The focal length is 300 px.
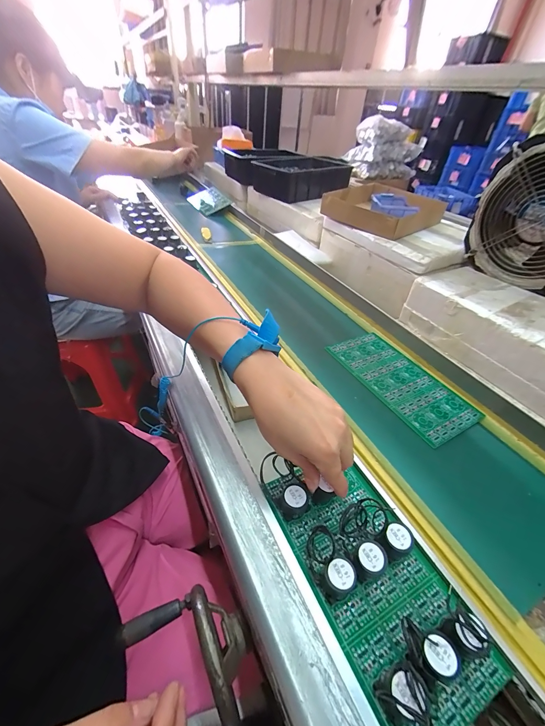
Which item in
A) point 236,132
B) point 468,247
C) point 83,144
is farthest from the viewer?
point 236,132

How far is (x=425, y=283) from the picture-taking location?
0.562 metres

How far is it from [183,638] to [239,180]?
49.90 inches

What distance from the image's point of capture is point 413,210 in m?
0.643

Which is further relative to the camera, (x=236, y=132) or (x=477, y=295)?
(x=236, y=132)

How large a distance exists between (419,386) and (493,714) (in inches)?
11.98

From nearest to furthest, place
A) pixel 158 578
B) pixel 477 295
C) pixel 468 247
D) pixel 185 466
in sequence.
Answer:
pixel 158 578
pixel 185 466
pixel 477 295
pixel 468 247

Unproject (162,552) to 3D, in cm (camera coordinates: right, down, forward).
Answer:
(-15.1, 25.8, 40.3)

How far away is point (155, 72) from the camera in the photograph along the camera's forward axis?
5.825 ft

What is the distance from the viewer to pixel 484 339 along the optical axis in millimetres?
483

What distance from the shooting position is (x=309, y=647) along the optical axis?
209mm

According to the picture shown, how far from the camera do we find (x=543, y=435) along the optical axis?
0.340m

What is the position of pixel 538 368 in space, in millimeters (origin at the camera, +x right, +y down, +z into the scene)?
(377, 8, 427)

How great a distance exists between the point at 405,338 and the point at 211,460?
347mm

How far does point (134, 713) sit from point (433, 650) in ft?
0.651

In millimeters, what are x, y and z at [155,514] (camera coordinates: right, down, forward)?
(-165, 214, 417)

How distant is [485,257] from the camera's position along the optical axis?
57.8 centimetres

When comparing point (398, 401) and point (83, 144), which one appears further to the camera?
point (83, 144)

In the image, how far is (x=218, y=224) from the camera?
3.009ft

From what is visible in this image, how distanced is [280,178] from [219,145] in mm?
657

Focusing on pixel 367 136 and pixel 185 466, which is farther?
pixel 367 136

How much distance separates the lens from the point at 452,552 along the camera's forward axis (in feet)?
0.853

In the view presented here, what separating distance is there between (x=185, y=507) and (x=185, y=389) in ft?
0.617
